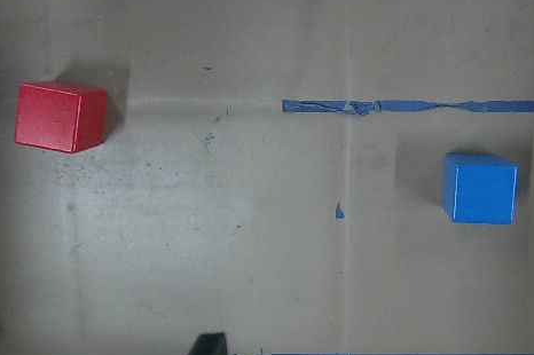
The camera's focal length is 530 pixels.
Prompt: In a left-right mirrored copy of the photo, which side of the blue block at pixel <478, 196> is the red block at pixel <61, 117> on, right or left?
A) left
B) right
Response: B

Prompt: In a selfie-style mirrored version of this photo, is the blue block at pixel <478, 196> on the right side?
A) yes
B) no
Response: B

